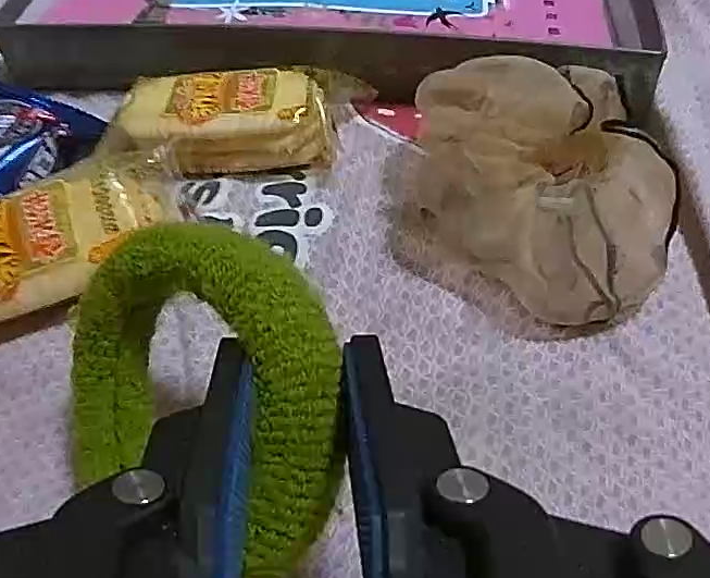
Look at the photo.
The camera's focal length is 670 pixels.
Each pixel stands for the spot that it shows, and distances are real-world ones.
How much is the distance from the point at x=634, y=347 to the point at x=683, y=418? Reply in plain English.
Measured in 3D, the distance from the point at x=634, y=347 to the point at x=683, y=418 is 2.6 centimetres.

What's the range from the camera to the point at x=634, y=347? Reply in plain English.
Seen from the camera, the point at x=634, y=347 lies at a depth of 18.4 centimetres.

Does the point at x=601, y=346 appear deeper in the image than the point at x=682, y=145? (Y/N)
N.

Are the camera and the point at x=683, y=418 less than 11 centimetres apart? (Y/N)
N.

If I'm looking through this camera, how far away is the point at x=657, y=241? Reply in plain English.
From where the picture was taken, the point at x=657, y=241 is about 18.7 centimetres away.

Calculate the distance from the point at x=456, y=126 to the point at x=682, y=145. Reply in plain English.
The real-world distance between the point at x=456, y=126 and the point at x=682, y=145 is approximately 10.6 centimetres.

